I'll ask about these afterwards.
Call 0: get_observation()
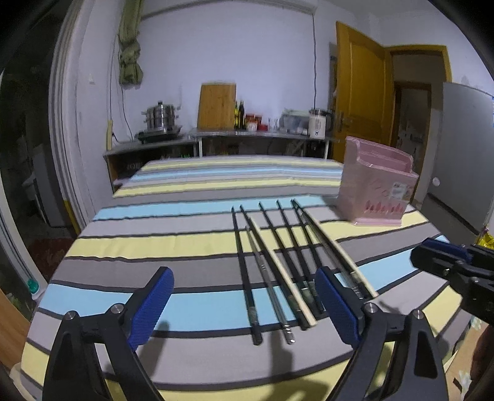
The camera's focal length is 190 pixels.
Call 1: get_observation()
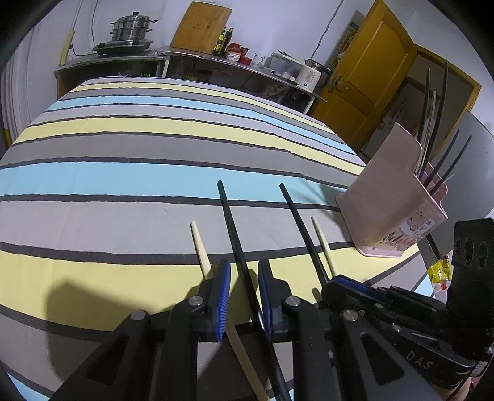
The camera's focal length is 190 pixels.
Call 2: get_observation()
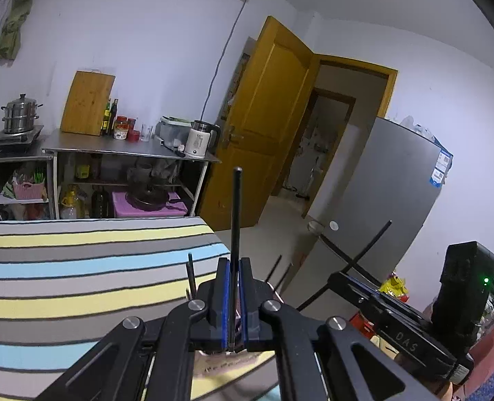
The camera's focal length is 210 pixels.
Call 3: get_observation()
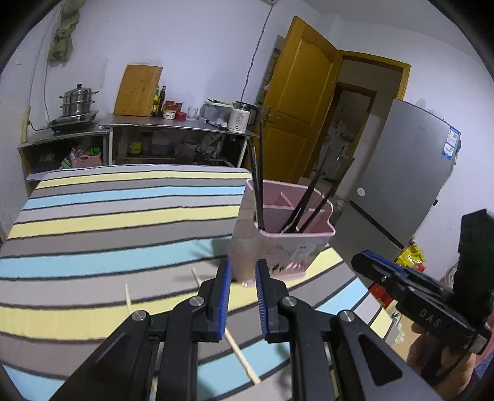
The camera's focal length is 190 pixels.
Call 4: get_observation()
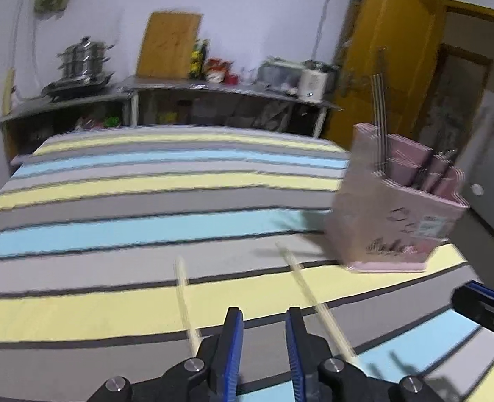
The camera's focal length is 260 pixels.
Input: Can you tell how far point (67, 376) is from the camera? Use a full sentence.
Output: From the viewpoint of this photo, point (67, 376) is 12.1 cm away.
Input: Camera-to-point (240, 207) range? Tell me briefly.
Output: Point (240, 207) has a depth from the camera of 33.6 cm.
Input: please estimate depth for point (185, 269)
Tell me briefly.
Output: The depth of point (185, 269) is 23.2 cm.
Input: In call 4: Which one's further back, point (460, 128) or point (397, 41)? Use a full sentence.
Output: Of point (460, 128) and point (397, 41), the one sitting further away is point (460, 128).
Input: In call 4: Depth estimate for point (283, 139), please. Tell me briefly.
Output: Point (283, 139) lies at roughly 64.3 cm from the camera.
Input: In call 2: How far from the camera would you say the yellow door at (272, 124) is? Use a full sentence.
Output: The distance from the camera to the yellow door at (272, 124) is 176.7 cm.
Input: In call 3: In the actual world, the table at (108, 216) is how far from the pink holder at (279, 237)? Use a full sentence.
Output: Taking depth into account, the table at (108, 216) and the pink holder at (279, 237) are 33.6 cm apart.
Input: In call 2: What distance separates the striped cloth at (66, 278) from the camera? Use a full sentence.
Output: Relative to the camera, the striped cloth at (66, 278) sits at a depth of 29.6 cm.
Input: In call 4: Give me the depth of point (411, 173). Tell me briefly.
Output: Point (411, 173) sits 25.7 cm from the camera.
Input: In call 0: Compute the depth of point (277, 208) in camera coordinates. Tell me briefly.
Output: Point (277, 208) has a depth from the camera of 33.8 cm.
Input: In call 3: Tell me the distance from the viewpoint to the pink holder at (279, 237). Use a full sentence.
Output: The camera's distance to the pink holder at (279, 237) comes out to 24.5 cm.
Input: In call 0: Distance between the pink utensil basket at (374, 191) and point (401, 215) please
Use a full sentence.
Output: From the pink utensil basket at (374, 191) to point (401, 215) it is 11.1 cm.
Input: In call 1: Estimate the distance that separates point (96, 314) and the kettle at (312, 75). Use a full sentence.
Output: Measured point to point, point (96, 314) and the kettle at (312, 75) are 143.9 cm apart.
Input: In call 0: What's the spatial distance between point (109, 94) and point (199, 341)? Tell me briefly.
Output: Between point (109, 94) and point (199, 341), the distance is 168.2 cm.
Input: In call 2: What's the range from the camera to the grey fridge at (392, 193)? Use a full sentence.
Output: In camera coordinates, the grey fridge at (392, 193) has a depth of 89.0 cm.
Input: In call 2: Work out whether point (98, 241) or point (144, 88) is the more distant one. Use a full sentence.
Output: Of point (98, 241) and point (144, 88), the camera is farther from point (144, 88).
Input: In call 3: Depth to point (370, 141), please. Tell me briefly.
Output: The range from the camera to point (370, 141) is 224.0 cm.
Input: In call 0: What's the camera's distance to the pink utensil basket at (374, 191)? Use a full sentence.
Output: The camera's distance to the pink utensil basket at (374, 191) comes out to 26.6 cm.
